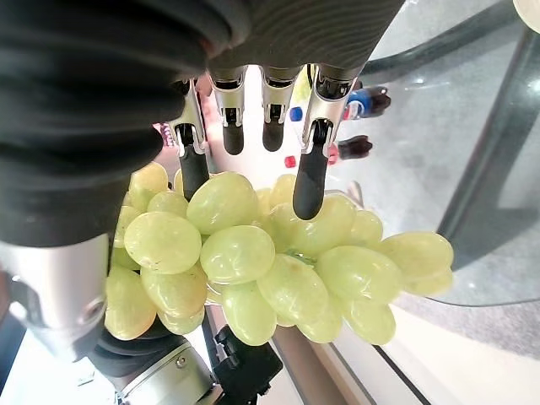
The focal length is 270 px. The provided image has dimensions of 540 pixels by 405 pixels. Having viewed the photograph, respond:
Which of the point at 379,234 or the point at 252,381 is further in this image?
the point at 252,381

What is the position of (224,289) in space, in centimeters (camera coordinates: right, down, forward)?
(-1.4, 3.1, 10.9)

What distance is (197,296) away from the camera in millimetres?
112

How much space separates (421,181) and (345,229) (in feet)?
1.74

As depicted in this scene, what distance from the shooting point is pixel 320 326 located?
10.7 centimetres

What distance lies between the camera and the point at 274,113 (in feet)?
0.55

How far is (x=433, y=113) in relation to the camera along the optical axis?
496mm

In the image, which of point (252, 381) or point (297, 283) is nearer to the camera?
point (297, 283)

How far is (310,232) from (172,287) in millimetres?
63

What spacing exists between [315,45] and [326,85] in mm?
28

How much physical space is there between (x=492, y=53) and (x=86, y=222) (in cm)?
56.5

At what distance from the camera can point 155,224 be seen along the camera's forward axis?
9.5cm

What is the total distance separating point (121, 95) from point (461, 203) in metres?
0.60

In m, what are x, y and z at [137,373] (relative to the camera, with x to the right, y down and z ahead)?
(-0.079, 0.103, 0.174)

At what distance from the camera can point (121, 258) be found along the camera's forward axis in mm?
118

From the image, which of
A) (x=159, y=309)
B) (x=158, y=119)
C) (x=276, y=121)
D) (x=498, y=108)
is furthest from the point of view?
(x=498, y=108)

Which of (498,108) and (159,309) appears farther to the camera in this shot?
(498,108)

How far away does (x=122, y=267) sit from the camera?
0.12m

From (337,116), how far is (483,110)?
1.541 ft

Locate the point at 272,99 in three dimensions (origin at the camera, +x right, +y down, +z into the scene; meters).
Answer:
(0.009, -0.070, 0.159)

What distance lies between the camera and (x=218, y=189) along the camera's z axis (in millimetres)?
107

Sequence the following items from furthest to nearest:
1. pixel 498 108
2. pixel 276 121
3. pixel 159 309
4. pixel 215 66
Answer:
1. pixel 498 108
2. pixel 276 121
3. pixel 159 309
4. pixel 215 66

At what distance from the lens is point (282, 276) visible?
10.4 centimetres
